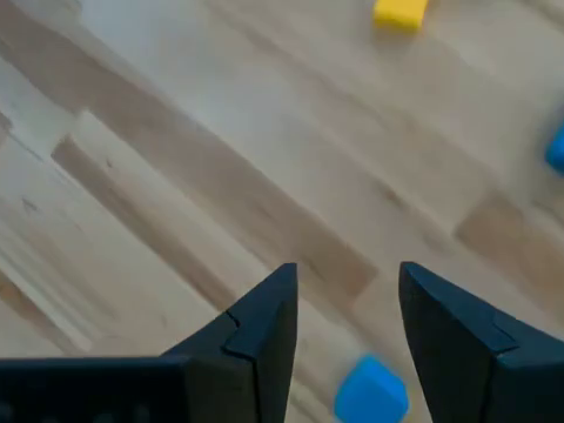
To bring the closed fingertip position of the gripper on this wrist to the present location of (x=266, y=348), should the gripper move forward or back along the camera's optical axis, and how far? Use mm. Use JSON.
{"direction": "back", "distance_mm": 40}

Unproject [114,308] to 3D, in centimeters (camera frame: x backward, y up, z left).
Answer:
(-27.4, -6.7, 11.5)

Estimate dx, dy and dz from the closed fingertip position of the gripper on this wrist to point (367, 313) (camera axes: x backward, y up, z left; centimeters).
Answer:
(-12.6, -4.4, -3.3)

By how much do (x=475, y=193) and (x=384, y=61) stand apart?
0.100m

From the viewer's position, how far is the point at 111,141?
0.915ft

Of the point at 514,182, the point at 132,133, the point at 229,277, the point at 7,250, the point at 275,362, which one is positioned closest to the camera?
the point at 275,362

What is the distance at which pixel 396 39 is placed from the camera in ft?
0.768

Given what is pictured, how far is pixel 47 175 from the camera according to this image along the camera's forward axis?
0.953ft

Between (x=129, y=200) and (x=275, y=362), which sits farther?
(x=129, y=200)

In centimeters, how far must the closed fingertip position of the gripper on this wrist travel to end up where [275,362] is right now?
4.1

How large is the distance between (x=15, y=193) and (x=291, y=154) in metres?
0.209

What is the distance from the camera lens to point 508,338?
0.060 metres

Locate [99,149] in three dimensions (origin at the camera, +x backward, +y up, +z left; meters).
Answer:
(-0.281, 0.044, 0.128)

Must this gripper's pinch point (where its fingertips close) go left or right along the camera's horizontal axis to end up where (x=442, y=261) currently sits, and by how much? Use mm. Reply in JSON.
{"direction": "right", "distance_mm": 77}

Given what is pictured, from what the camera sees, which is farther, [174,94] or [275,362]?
[174,94]

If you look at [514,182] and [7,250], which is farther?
[7,250]

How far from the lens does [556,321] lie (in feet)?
0.679

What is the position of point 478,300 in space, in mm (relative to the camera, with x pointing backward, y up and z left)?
(-77, -19, -42)

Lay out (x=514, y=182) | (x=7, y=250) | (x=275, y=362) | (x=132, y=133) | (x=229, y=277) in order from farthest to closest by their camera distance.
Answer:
(x=7, y=250), (x=132, y=133), (x=229, y=277), (x=514, y=182), (x=275, y=362)

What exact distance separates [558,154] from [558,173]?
23mm

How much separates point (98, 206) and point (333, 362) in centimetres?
19.4

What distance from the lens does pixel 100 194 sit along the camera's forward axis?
0.918ft

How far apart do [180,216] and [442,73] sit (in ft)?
0.633

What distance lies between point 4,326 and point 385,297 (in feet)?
0.905

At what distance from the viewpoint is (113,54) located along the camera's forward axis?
0.281 m

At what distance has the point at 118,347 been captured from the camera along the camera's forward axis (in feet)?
0.895

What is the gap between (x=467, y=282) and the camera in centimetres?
22.0
